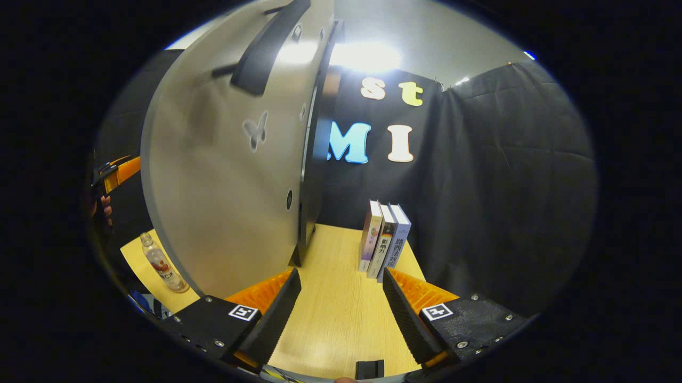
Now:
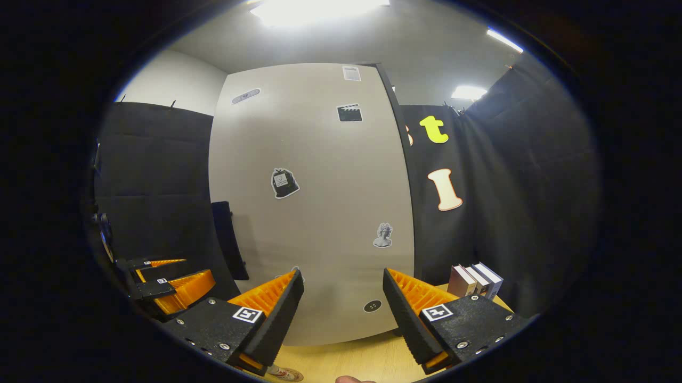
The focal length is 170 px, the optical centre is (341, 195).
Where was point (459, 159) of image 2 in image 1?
[425, 123]
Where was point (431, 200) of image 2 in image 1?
[383, 148]
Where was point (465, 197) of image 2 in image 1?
[418, 155]
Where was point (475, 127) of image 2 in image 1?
[452, 102]
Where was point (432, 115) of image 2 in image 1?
[414, 82]
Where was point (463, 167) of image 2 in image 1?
[426, 131]
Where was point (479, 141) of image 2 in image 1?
[452, 113]
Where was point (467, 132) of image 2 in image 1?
[443, 104]
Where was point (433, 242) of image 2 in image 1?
[370, 187]
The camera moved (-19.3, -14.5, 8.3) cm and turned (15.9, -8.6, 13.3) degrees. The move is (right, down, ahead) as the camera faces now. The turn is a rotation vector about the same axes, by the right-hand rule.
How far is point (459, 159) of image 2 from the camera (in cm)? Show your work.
Match in image 1: (425, 123)
Lens distortion: too large to triangulate
Estimated depth ~ 94.1 cm
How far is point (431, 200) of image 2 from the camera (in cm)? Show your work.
Match in image 1: (383, 148)
Lens distortion: too large to triangulate
Estimated depth ~ 89.3 cm
